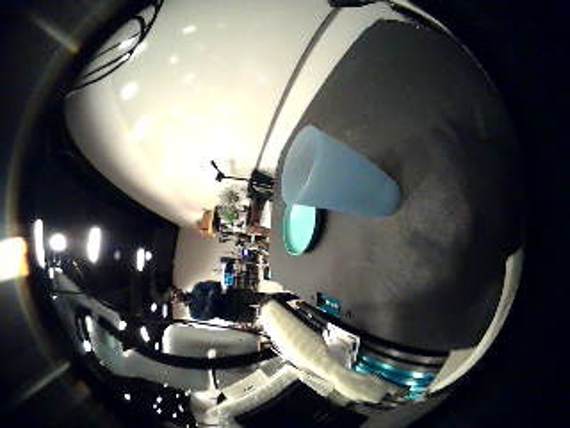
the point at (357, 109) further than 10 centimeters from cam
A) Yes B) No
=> A
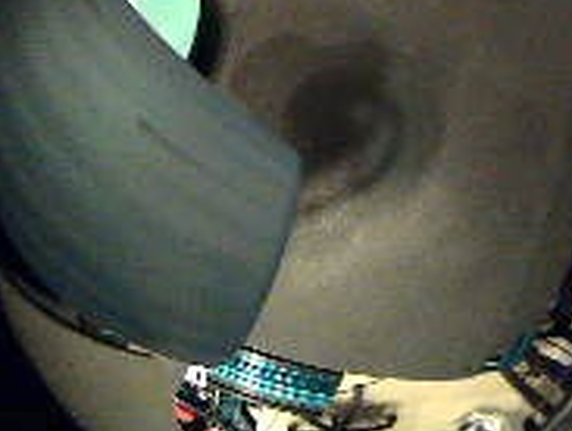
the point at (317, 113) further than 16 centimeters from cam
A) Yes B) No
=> A
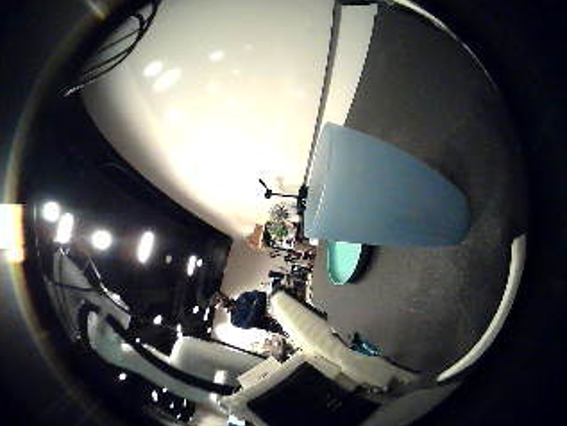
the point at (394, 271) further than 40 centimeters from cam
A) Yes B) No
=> B
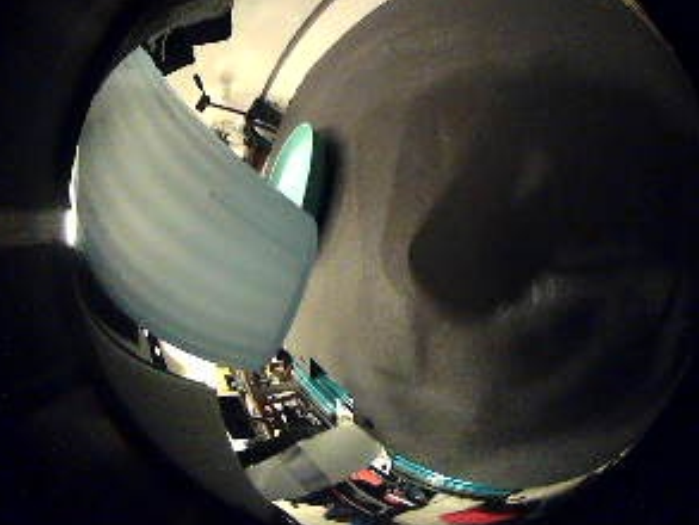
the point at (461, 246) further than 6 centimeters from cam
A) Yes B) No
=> A
